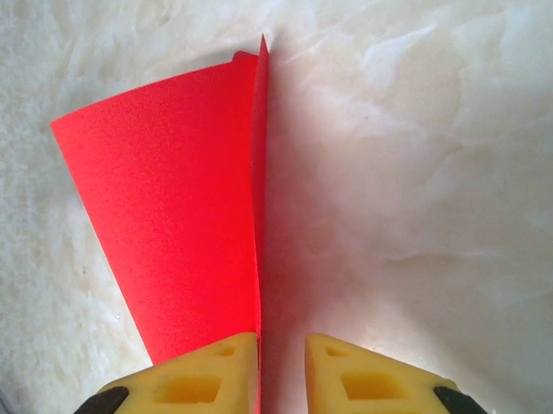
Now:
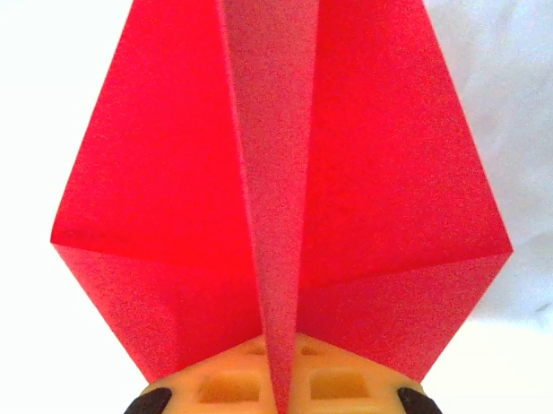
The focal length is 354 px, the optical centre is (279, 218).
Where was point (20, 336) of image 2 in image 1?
[101, 347]
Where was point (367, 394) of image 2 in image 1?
on the gripper
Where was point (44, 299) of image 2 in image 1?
[117, 318]
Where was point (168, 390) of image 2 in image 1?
on the gripper
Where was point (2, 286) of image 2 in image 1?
[94, 303]
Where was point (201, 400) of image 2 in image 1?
on the gripper
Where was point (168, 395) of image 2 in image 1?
on the gripper
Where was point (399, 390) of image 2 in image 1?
on the gripper
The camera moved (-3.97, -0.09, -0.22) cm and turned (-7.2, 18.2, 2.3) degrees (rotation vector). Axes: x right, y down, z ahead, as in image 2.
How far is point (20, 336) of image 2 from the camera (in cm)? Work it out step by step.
Same point in image 1: (101, 347)
Lens distortion: small
Without the rotation = (101, 347) rotated by (7.2, -18.2, -2.3) degrees = (-54, 334)
Parallax in x = -54 - 20 = -74 px
Pixels from centre = -54 - 279 = -333 px
Depth = (focal length * move right - pixels from centre * move ahead) / parallax = (354 * (-3.97) - (-333) * (-0.22)) / (-74) = (-1405.38 - 73.26) / (-74) = -1478.64 / (-74) = 20.0 cm
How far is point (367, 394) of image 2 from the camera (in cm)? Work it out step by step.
Same point in image 1: it moves with the camera, so can't triangulate
Depth ~ 6.4 cm
